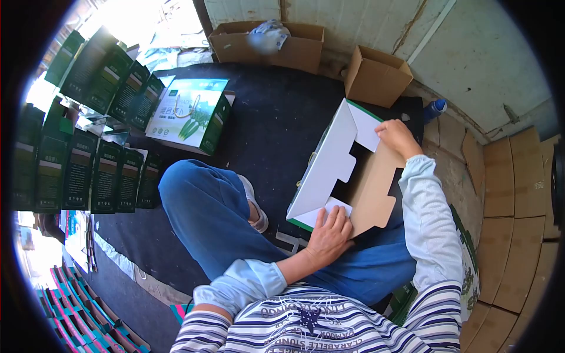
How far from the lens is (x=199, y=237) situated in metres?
0.29

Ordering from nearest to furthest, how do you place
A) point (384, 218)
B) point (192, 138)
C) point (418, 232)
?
point (418, 232), point (384, 218), point (192, 138)

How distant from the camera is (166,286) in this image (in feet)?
2.13

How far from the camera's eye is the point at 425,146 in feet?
2.41

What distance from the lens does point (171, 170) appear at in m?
0.28

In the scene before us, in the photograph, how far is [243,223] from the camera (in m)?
0.35

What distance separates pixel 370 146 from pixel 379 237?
24.2cm

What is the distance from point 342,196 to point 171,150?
0.80m

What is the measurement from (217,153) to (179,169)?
1.640ft

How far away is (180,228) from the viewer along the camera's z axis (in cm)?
28.1

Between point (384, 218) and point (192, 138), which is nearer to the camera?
point (384, 218)

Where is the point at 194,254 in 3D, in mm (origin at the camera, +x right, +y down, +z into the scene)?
(-191, 141, 309)

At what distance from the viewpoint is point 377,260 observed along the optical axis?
348mm

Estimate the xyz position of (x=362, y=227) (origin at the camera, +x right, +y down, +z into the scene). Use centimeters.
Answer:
(15.7, 9.3, 36.2)

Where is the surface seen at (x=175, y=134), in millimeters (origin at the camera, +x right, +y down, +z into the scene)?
(-472, -205, 619)

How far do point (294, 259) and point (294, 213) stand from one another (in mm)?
106

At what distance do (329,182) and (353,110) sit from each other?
207 mm

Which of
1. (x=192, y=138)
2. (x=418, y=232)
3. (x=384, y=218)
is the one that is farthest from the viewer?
(x=192, y=138)

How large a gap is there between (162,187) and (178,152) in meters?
0.58

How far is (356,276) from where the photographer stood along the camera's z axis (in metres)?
0.37

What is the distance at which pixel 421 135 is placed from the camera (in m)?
0.71

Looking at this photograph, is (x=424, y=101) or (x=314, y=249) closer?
(x=314, y=249)
